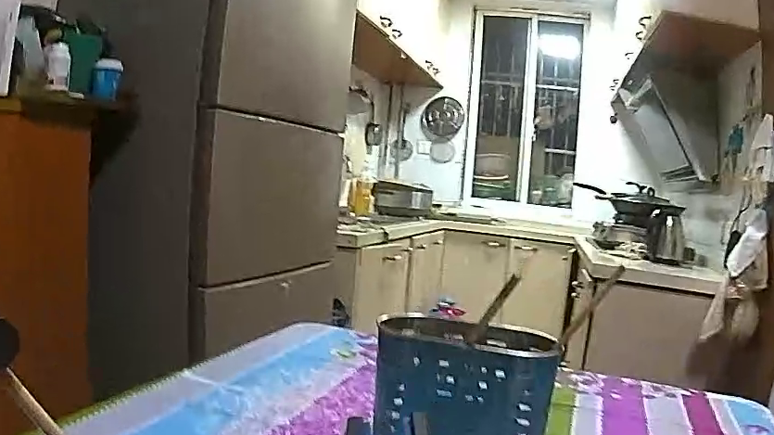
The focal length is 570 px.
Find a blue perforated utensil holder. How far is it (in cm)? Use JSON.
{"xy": [485, 398], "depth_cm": 43.9}
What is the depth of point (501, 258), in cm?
327.1
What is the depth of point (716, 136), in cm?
209.9
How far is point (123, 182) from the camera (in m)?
1.119
